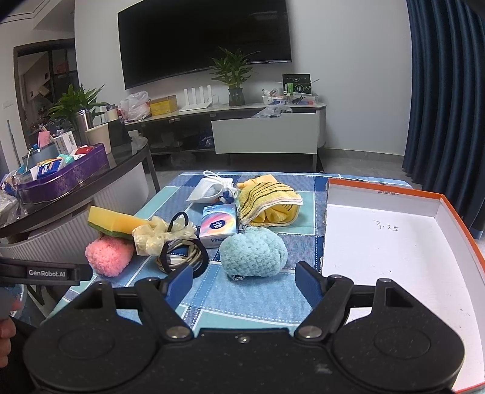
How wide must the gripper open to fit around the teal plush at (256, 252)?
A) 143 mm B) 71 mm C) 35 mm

B

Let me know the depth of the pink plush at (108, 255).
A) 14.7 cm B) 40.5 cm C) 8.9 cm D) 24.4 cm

D

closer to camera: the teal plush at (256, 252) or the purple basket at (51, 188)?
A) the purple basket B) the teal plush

B

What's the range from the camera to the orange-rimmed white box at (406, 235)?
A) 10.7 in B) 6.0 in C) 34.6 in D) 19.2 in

A

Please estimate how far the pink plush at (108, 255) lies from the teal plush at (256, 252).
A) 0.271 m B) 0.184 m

B

